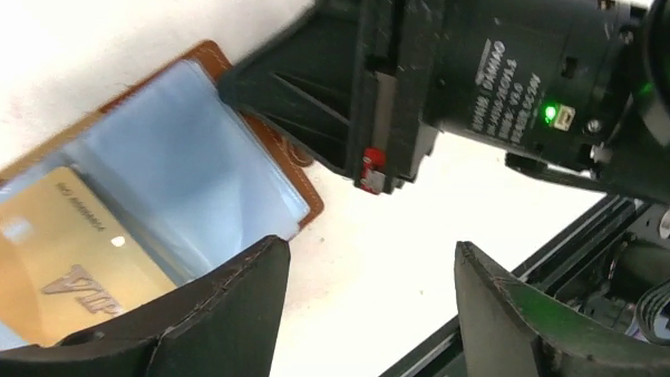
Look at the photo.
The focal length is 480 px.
Operator: If you faced the camera, which of your ears, left or right, would be farther from the wallet?
a: right
b: left
Robot: b
Operator: If this photo were printed mirror-reversed across a two-page spread, which page would the wallet be on, right or left?
a: left
b: right
Robot: b
Operator: If you guide a person facing the camera toward the tan-gold credit card seen at column 45, row 260 by clock directions, with 12 straight ahead, is it closer to 9 o'clock or 3 o'clock?
a: 3 o'clock
b: 9 o'clock
Robot: a
Operator: Where should a robot be, left or right of the tan-gold credit card seen at column 45, row 260, to pull it away from the side edge of the picture it's nearest?
a: right
b: left
Robot: a
